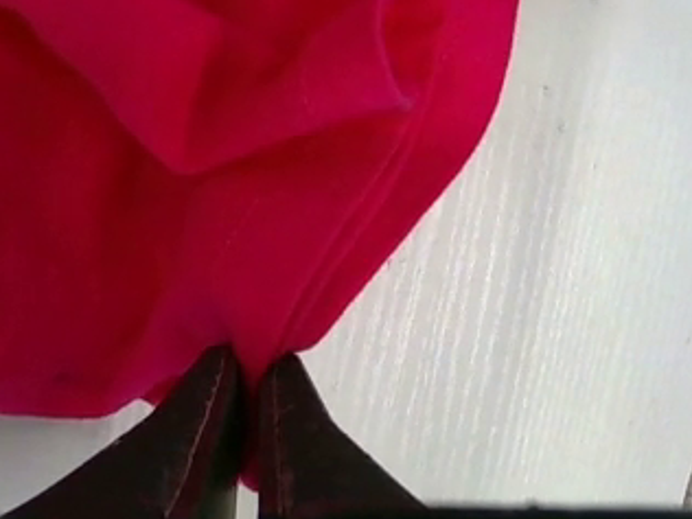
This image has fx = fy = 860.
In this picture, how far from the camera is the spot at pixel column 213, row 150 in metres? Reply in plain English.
From the lens, the spot at pixel column 213, row 150 is about 0.163 m away.

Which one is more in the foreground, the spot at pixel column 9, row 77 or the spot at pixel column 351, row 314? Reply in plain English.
Out of the spot at pixel column 9, row 77 and the spot at pixel column 351, row 314, closest to the camera is the spot at pixel column 9, row 77.

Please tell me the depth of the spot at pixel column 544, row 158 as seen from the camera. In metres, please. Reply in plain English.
The spot at pixel column 544, row 158 lies at roughly 0.220 m from the camera.

